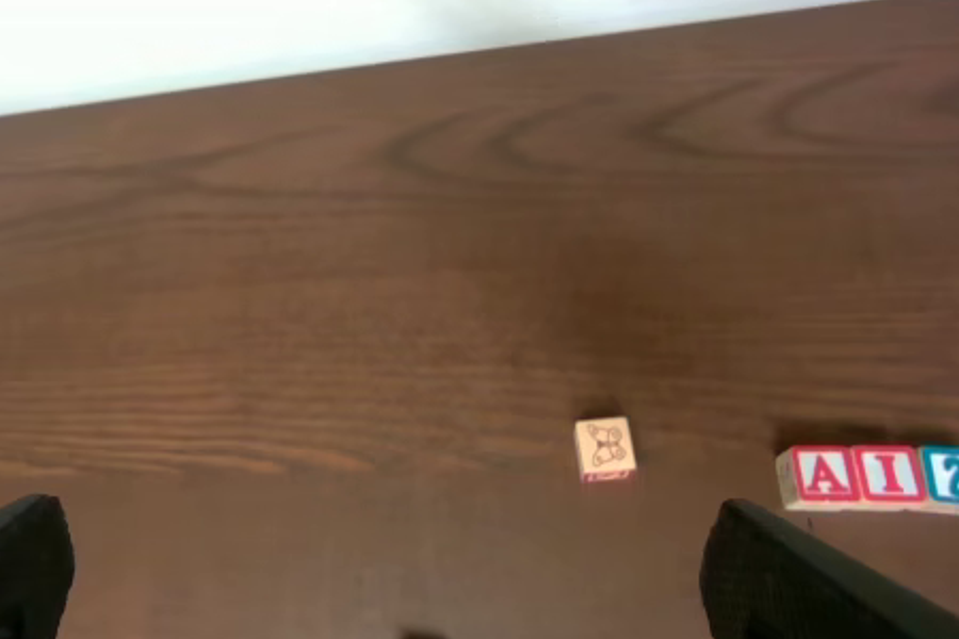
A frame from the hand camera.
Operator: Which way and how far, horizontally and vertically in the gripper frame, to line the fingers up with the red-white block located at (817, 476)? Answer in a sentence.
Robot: Move 23.7 centimeters right and 18.3 centimeters down.
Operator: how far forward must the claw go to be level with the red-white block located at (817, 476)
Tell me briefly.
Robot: Close to 21.9 centimeters.
